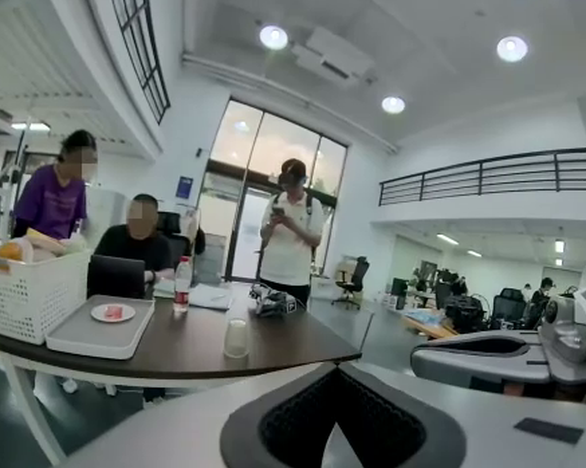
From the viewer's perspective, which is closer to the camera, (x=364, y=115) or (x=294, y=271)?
(x=294, y=271)

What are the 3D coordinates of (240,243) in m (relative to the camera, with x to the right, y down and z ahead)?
(-1.232, 0.207, 4.809)

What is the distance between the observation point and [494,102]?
2.621m

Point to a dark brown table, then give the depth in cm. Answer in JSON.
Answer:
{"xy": [283, 342], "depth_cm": 66.3}

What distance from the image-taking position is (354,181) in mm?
5430

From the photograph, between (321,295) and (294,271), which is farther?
(321,295)

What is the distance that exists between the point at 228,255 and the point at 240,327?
4316 mm

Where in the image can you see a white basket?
(32, 294)

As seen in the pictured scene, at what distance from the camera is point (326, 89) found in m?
4.567

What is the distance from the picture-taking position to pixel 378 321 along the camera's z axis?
11.005 feet

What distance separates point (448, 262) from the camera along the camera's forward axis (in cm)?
453.7

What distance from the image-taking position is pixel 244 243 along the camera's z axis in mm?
4850

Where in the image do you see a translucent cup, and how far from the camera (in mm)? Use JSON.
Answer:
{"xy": [235, 339], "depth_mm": 545}

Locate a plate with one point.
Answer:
(107,314)

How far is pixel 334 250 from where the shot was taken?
5147 mm

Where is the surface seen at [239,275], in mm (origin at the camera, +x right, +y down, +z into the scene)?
(-1288, 961, 4760)

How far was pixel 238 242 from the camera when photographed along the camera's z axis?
4.795 meters

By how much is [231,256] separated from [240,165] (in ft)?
6.953

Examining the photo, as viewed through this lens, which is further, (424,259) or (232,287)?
(424,259)

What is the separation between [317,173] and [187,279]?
16.686ft

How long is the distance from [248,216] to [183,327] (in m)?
4.359
